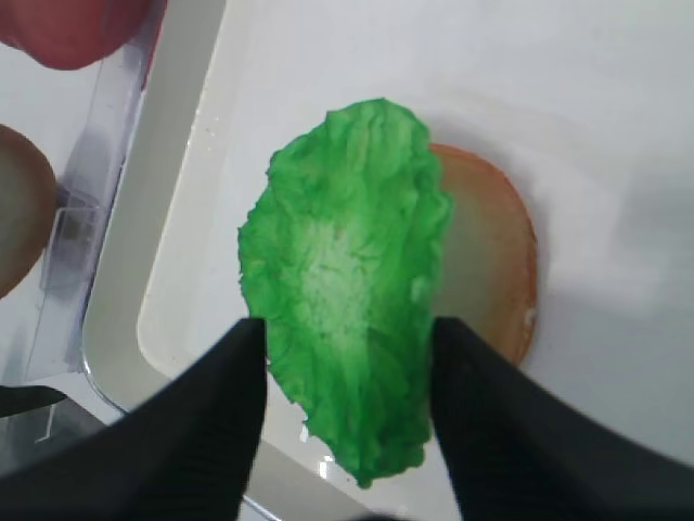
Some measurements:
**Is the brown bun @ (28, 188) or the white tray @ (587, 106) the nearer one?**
The white tray

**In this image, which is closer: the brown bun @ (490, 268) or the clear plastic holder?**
The brown bun

